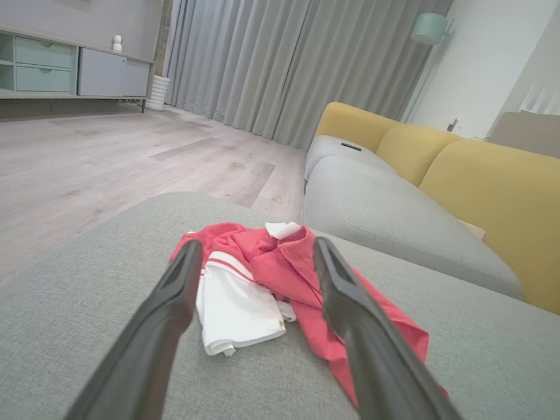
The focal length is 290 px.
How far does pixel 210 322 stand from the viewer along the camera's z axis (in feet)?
0.77

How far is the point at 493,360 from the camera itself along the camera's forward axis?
331mm

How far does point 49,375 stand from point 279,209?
58.05 inches

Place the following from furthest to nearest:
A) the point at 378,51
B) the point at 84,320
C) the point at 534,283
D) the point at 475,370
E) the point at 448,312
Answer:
the point at 378,51 → the point at 534,283 → the point at 448,312 → the point at 475,370 → the point at 84,320

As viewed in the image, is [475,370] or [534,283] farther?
[534,283]

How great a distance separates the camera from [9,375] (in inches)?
6.63

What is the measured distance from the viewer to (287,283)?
27.3 centimetres

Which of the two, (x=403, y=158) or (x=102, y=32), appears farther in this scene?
(x=102, y=32)

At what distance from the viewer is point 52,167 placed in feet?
3.90

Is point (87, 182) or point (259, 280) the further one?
point (87, 182)

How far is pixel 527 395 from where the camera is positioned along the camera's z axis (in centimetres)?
29.7

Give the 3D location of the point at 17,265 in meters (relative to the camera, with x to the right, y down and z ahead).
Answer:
(-0.673, 0.142, 0.655)

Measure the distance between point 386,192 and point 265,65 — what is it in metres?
3.12

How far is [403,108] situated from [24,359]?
13.443 feet

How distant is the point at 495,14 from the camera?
2251mm

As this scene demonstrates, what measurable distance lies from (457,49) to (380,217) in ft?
9.05

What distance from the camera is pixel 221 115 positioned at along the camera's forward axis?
151.76 inches

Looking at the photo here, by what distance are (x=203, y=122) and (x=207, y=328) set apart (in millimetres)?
3502

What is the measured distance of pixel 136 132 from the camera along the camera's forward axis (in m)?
2.15

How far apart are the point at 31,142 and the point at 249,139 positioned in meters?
2.25

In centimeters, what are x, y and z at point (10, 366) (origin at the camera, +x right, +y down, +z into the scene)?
(-19.0, 11.1, 17.4)

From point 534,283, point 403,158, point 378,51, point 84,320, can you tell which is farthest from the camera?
point 378,51

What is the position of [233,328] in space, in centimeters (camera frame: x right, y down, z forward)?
(-4.0, 10.2, 23.9)
